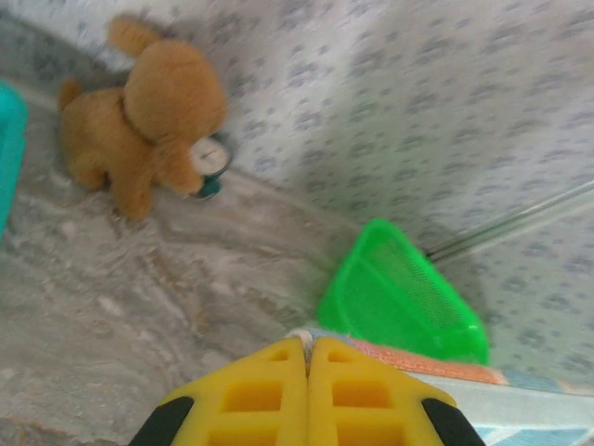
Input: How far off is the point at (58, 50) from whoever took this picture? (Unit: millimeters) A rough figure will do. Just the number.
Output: 469
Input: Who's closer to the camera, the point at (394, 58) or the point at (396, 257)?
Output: point at (394, 58)
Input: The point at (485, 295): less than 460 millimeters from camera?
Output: no
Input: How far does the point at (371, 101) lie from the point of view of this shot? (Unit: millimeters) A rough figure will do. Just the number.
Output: 545
